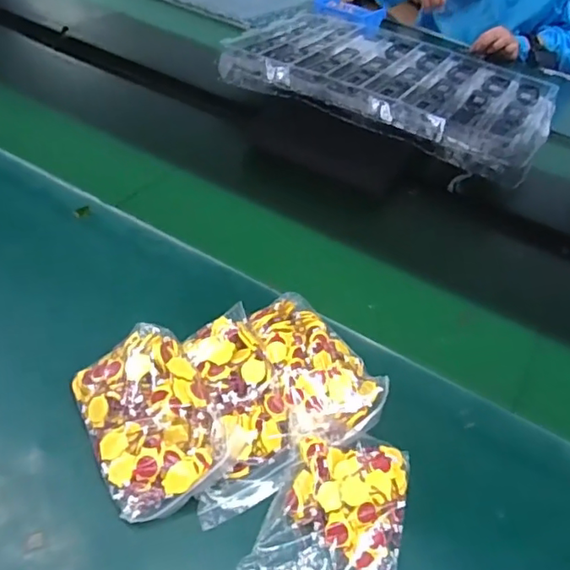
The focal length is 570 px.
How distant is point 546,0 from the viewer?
48.35 inches

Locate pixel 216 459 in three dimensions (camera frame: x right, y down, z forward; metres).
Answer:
(-0.051, 0.131, 0.432)

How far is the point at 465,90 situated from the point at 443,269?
0.343 m

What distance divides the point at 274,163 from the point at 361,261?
0.713 feet

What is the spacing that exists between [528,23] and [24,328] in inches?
50.10

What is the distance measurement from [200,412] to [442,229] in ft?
1.544

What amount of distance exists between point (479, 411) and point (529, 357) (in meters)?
0.102

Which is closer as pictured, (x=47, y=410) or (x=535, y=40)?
(x=47, y=410)

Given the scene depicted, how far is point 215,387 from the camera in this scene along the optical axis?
1.516 feet

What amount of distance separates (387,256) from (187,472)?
44.3 centimetres

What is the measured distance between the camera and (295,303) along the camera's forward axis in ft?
1.839

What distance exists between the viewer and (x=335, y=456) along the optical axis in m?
0.445

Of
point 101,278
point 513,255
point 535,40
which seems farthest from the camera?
point 535,40

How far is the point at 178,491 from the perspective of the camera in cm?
41.2

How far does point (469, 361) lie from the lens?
0.562m

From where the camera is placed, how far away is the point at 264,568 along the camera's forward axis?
0.387 meters

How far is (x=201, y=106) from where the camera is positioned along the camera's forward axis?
3.033ft

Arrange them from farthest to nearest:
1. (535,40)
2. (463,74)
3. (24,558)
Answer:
(535,40) → (463,74) → (24,558)

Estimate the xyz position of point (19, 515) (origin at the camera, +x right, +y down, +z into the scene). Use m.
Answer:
(-0.191, 0.166, 0.420)

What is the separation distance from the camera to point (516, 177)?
794 millimetres

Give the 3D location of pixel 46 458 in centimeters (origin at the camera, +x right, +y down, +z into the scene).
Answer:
(-18.6, 13.5, 45.4)

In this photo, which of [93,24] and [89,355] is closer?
[89,355]

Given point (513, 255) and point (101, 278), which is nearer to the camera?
point (101, 278)
